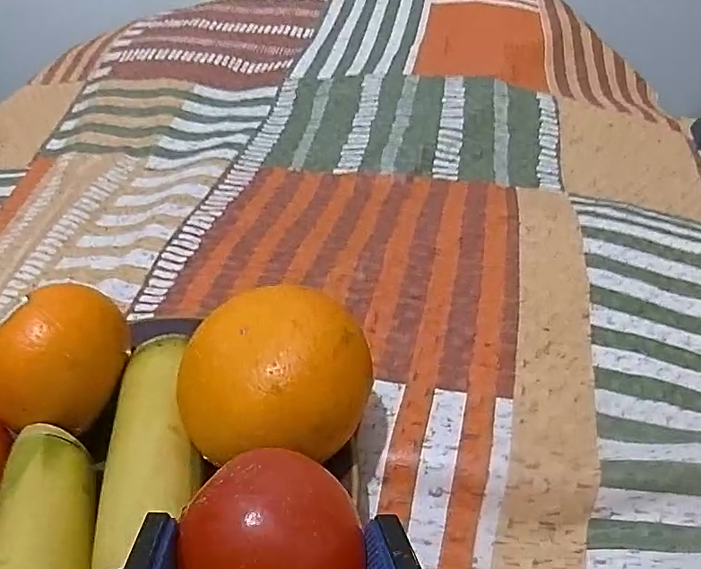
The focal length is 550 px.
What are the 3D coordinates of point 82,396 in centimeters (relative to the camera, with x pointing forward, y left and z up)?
(18.2, 9.7, -3.8)

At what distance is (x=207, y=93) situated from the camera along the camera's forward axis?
1.486 feet

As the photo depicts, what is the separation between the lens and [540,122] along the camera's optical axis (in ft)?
1.240

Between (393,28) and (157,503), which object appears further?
(393,28)

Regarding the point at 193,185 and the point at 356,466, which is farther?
the point at 193,185

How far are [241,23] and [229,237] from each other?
0.329 metres

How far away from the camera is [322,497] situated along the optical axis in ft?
0.352

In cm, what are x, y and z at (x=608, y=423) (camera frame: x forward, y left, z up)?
(19.2, -10.0, -4.8)

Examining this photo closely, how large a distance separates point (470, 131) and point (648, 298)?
17.9 centimetres

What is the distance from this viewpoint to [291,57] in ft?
1.582

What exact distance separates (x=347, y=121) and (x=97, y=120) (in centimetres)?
21.5

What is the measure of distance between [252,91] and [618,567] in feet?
1.406

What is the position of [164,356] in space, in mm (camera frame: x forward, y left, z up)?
(199, 70, -26)

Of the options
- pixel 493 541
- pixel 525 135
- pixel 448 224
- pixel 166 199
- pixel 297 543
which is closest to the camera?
pixel 297 543

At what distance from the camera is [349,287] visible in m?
0.257

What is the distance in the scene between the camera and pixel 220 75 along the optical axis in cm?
46.8

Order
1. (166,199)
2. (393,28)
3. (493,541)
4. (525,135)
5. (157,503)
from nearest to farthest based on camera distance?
1. (157,503)
2. (493,541)
3. (166,199)
4. (525,135)
5. (393,28)

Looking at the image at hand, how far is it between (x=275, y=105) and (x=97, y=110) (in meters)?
0.159

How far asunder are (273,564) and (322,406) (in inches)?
2.39

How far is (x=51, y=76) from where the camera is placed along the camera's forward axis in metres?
0.489

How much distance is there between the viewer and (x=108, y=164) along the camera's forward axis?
395mm

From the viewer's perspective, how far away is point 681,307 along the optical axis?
243 mm
